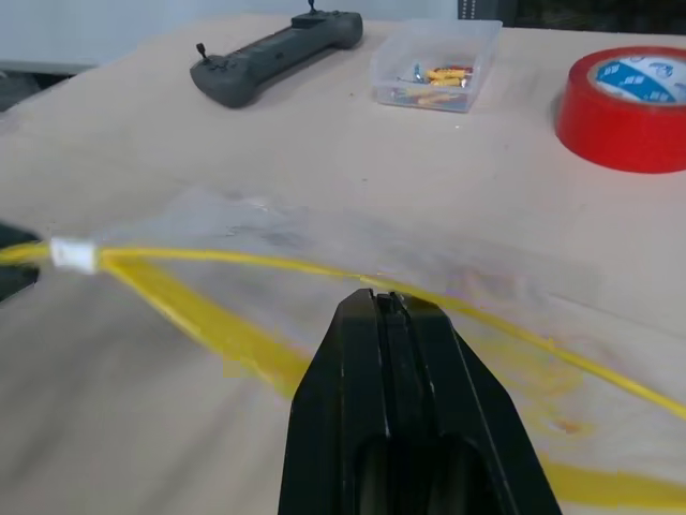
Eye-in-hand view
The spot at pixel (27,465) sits 7.8 in from the camera.
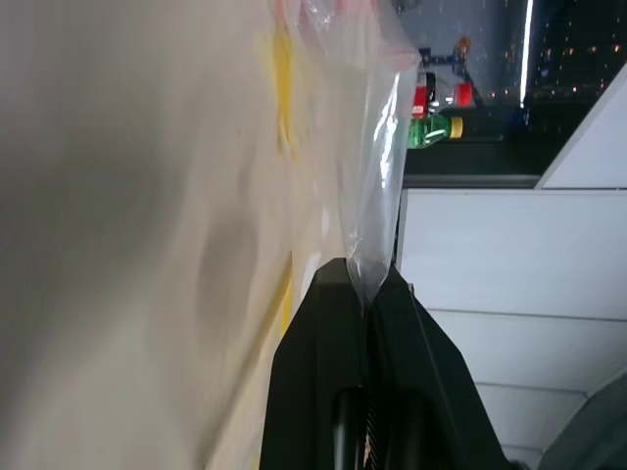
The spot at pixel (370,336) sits 2.8 in from the camera.
